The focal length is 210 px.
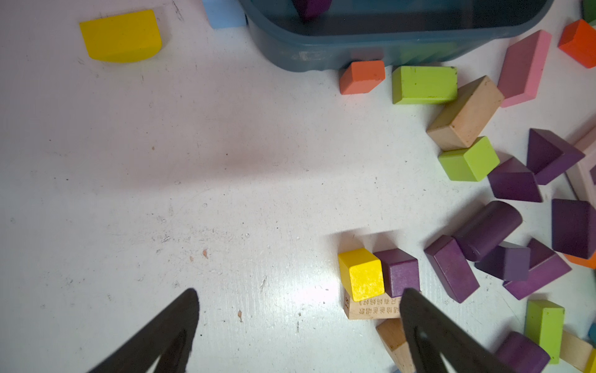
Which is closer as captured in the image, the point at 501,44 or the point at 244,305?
the point at 244,305

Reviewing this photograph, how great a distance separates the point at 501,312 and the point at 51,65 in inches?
19.04

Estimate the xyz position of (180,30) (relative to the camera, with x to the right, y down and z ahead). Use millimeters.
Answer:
(-101, -121, 177)

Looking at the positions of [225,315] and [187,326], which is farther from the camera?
[225,315]

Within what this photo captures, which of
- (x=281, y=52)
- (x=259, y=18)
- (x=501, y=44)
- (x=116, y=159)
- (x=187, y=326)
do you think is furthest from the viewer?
(x=501, y=44)

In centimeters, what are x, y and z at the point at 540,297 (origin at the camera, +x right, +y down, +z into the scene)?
(28.1, 12.4, 24.2)

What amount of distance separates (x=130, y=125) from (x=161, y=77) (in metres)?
0.045

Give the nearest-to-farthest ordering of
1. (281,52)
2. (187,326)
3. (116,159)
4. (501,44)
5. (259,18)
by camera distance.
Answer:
(187,326) < (259,18) < (281,52) < (116,159) < (501,44)

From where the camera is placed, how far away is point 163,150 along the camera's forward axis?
0.583ft

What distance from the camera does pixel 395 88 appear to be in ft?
0.659

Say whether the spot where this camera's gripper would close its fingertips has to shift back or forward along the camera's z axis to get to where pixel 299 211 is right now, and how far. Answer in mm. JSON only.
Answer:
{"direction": "forward", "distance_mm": 102}

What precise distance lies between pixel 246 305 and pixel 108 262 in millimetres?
121

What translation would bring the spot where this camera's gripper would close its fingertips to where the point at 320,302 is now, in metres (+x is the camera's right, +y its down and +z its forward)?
(0.021, 0.058, 0.108)

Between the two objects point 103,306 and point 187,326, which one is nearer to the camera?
point 187,326

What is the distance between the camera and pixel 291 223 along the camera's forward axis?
19.6 centimetres

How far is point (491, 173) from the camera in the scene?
0.221 m

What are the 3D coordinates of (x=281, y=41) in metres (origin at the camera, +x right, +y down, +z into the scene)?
(-0.011, -0.081, 0.128)

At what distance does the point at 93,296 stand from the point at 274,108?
214mm

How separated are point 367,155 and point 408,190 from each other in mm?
56

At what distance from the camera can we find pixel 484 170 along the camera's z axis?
0.628ft

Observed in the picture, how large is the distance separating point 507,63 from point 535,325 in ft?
0.883

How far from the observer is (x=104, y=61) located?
16.9 centimetres

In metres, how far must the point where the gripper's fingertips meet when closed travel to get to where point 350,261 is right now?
0.101

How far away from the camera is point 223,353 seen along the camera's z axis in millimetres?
192

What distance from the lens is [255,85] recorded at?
187 mm

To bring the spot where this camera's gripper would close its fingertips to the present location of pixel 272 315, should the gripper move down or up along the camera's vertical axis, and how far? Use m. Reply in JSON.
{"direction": "down", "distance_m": 0.066}

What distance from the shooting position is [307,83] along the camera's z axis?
194 millimetres
